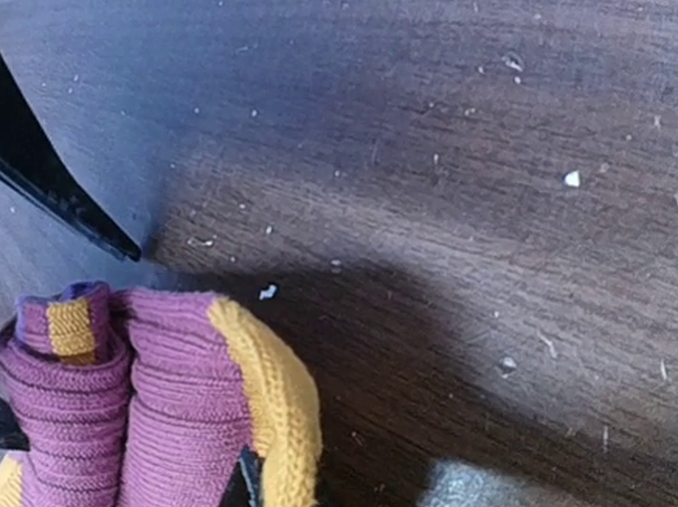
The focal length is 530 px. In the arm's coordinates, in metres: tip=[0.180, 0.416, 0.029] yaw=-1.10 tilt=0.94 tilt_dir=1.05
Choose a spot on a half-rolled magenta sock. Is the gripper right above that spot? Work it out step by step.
Half-rolled magenta sock: pixel (47, 506)
Going straight down, the gripper lands at: (322, 460)
Gap right in the picture ~ -0.069 m
Gap up in the picture ~ -0.020 m
Picture right, in the arm's axes = (cos(yaw), sin(yaw)) = (cos(-1.10), sin(-1.10)) = (0.454, -0.891)
Picture up, in the arm's axes = (-sin(yaw), cos(yaw)) = (0.891, 0.454)
Move = gap right * picture right + gap up * picture up = -0.069 * (0.454, -0.891) + (-0.020) * (0.891, 0.454) = (-0.049, 0.052) m
Goal = tip + move = (0.180, 0.416) + (-0.049, 0.052) = (0.131, 0.468) m
Length of the move = sqrt((-0.049)**2 + 0.052**2) = 0.071 m
Lined up (within 0.02 m)? 0.071 >= 0.02, so no
